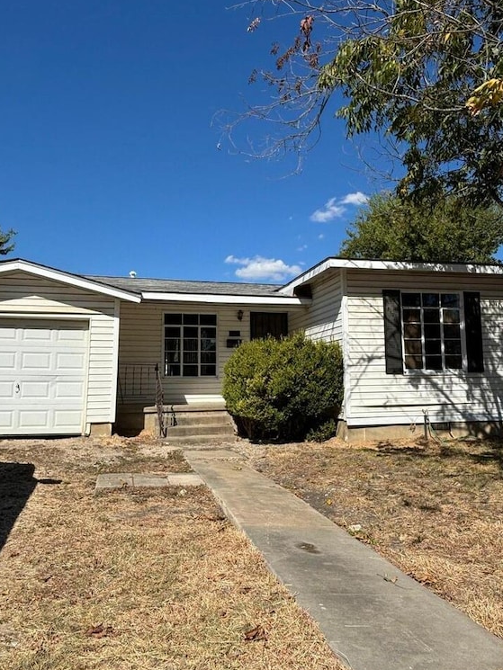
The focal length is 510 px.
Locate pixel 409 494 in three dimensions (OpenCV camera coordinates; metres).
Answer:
(1.90, 1.91, 6.16)

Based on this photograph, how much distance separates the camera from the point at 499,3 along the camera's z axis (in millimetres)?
6637

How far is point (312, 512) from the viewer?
5356mm

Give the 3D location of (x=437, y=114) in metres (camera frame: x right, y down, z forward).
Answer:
(2.75, -3.26, 7.53)

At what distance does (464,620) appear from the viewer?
2984 millimetres

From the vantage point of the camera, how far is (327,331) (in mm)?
11142

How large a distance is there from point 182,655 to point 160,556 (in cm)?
144

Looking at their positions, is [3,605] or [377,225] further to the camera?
[377,225]

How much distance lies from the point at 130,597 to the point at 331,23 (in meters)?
6.76

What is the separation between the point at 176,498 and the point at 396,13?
6.53m

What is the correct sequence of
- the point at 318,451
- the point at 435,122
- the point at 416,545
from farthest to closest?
the point at 318,451 → the point at 435,122 → the point at 416,545

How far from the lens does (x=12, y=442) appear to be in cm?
954

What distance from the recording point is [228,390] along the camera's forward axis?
10614mm

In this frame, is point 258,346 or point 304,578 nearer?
point 304,578

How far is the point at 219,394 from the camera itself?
12656 mm

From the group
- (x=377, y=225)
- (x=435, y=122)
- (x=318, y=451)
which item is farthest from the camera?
(x=377, y=225)

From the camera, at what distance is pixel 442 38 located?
6416mm

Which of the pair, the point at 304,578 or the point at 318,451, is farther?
the point at 318,451

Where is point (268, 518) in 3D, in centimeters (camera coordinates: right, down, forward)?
(16, 176, 493)

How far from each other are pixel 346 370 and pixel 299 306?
2.76 metres

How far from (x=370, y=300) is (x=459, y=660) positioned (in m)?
8.28

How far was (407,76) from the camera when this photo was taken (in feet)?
23.8

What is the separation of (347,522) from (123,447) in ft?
17.9
